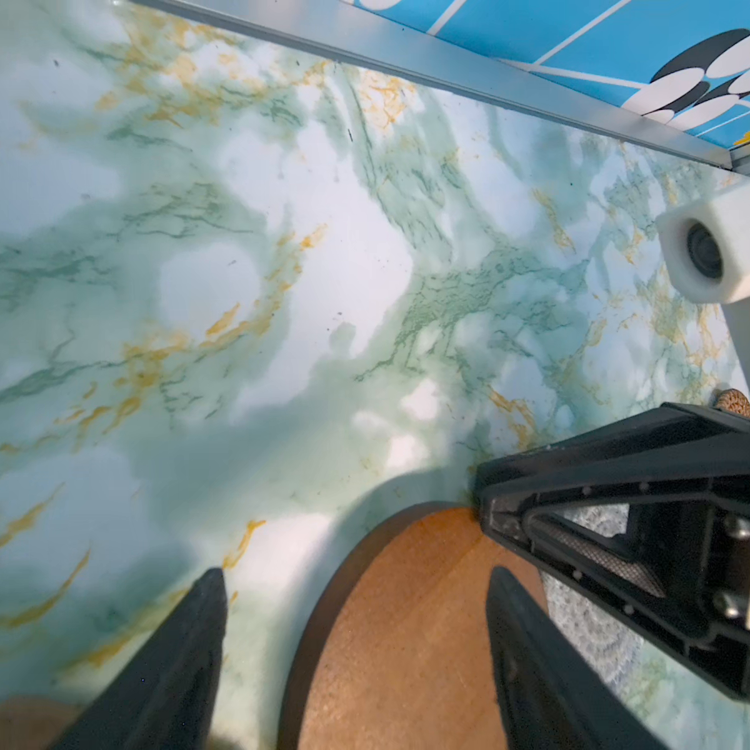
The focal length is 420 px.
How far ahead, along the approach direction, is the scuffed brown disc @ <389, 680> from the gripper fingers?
0.7 cm.

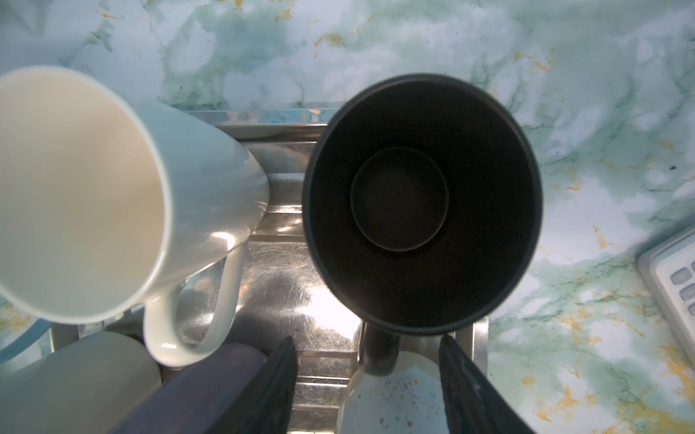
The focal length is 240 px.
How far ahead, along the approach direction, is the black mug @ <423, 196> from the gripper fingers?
9.6 cm.

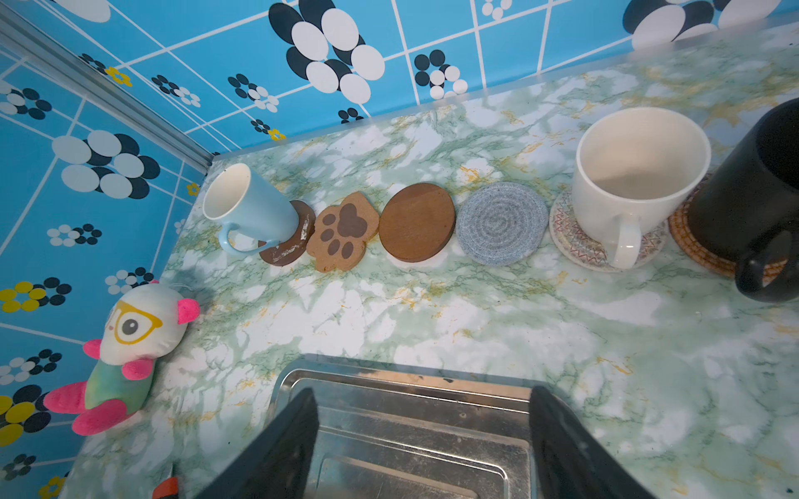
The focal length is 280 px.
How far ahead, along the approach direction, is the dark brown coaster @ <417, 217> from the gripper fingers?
29.5 cm.

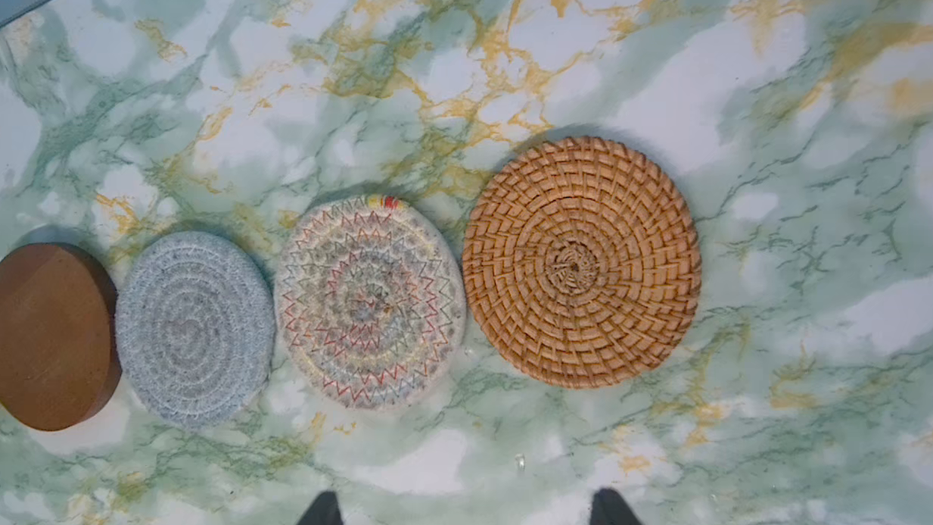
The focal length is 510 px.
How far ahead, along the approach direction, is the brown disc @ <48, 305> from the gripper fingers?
18.7 cm.

